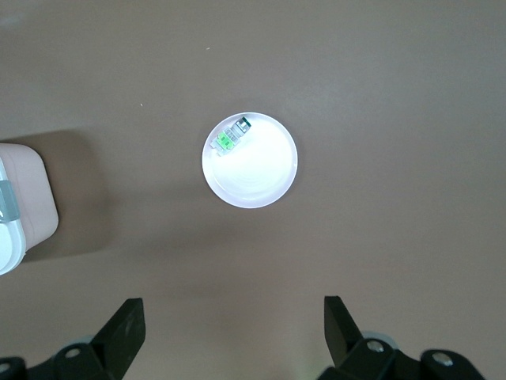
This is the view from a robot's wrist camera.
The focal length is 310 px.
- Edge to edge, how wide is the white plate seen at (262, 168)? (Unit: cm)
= 18.2
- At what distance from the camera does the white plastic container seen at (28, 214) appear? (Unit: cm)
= 53.3
